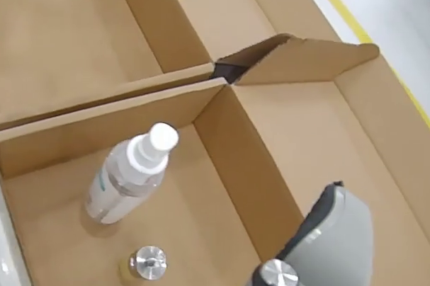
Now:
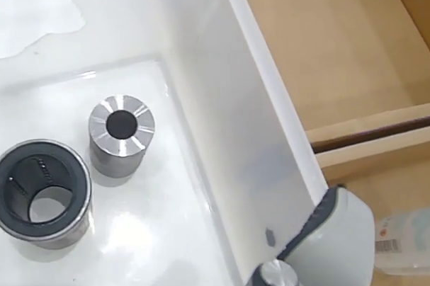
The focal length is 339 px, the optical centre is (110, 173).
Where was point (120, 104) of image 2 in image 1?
out of view
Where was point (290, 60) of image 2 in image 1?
[38, 68]
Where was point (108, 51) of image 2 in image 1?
out of view
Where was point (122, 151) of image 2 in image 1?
out of view
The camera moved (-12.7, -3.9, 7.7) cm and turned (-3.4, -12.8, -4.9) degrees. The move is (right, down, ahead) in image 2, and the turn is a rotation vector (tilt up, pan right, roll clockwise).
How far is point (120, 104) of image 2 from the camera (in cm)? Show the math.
In image 1: out of view, so can't triangulate
Depth by eye ≈ 19.6 cm
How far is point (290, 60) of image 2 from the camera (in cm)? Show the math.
In image 1: (38, 68)
Lens distortion: too large to triangulate
Depth by eye ≈ 26.0 cm
